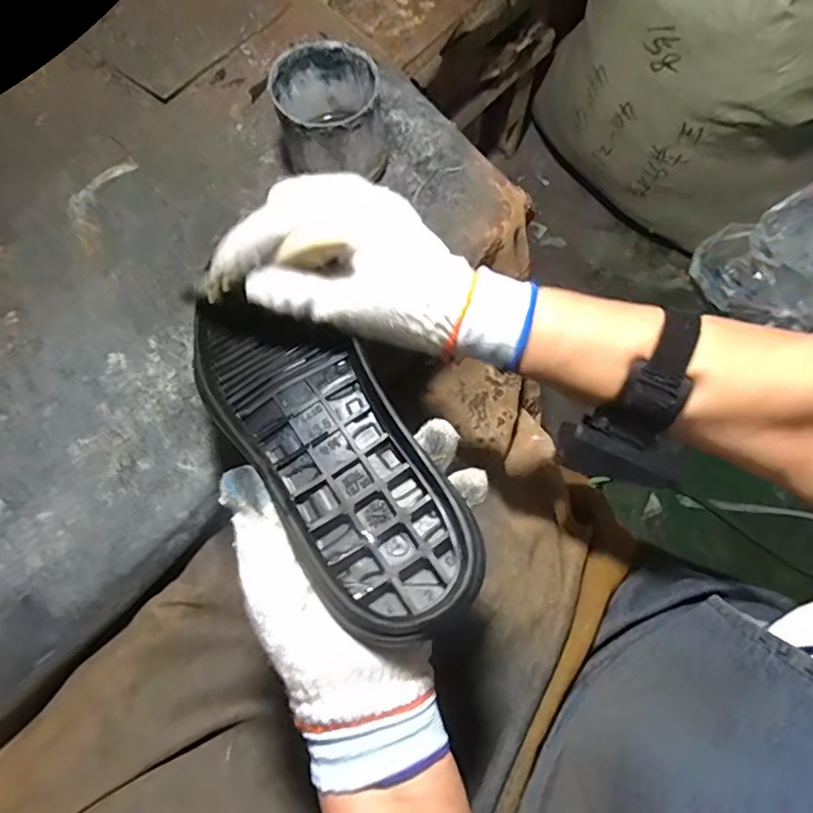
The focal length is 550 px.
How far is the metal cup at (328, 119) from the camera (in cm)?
47.7
